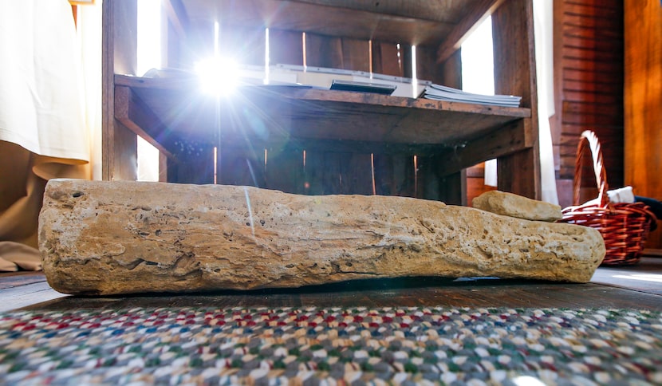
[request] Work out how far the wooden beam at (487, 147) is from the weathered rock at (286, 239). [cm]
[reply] 64.4
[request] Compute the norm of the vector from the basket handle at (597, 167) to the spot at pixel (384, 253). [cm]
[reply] 63.6
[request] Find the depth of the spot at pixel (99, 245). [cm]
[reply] 52.2
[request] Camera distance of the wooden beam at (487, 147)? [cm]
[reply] 96.1
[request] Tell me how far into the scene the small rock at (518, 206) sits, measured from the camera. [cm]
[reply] 65.7
